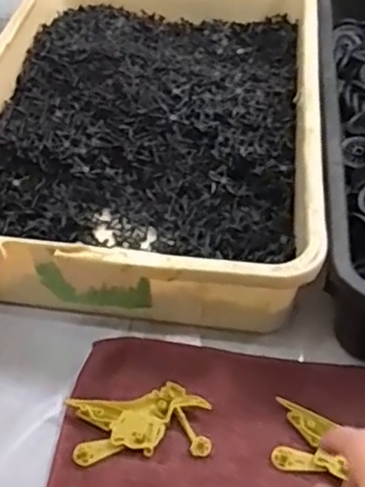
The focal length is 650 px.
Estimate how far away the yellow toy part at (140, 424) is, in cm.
48.1
